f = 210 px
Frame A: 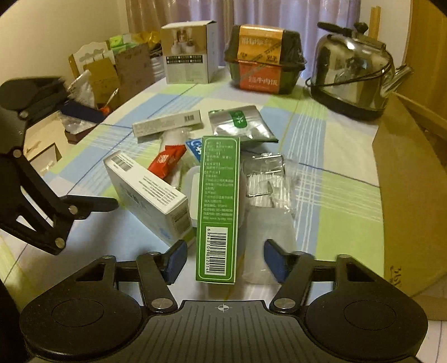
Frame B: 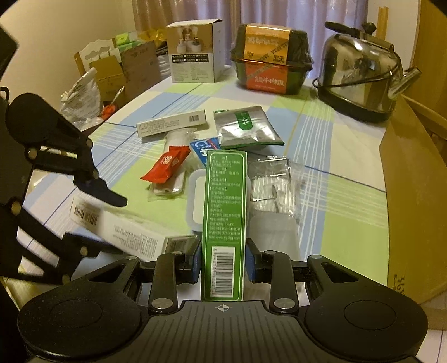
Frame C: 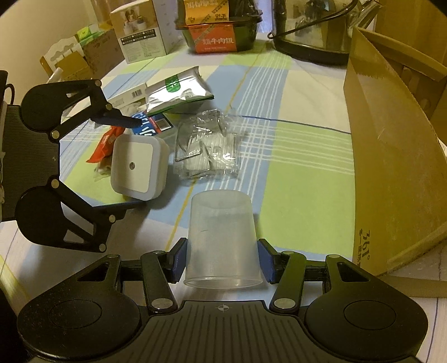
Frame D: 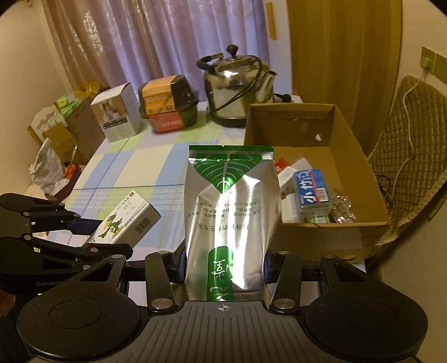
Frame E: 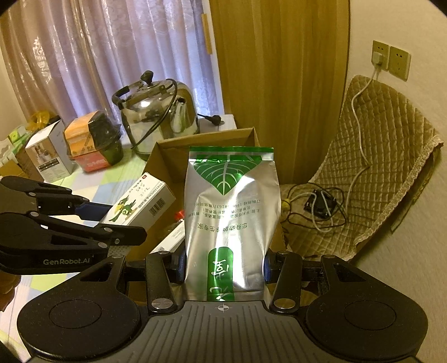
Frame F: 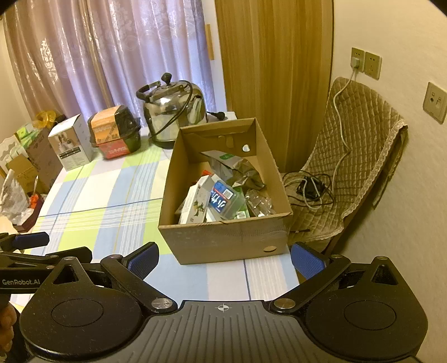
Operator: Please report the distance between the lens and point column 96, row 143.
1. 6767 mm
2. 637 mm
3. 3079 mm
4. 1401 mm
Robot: 2
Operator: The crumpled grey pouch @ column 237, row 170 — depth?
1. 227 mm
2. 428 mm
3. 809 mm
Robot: 2
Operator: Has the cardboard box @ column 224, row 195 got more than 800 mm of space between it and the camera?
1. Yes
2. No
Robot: 2
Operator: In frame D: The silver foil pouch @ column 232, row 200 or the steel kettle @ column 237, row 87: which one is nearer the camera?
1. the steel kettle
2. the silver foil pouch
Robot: 2
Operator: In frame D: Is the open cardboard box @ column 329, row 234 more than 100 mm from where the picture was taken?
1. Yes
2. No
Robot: 1
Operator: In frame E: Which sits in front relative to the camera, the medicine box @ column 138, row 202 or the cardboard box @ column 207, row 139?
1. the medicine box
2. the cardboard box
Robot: 1
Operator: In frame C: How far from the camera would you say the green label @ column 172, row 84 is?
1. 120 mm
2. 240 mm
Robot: 2
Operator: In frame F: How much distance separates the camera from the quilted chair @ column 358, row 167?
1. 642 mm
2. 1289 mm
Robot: 1
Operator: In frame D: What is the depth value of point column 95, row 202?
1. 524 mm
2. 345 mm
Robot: 1
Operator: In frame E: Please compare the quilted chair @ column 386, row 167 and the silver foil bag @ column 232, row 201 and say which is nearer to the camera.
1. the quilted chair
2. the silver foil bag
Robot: 2
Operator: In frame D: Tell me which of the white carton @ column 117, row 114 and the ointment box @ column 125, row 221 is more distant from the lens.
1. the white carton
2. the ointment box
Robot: 1
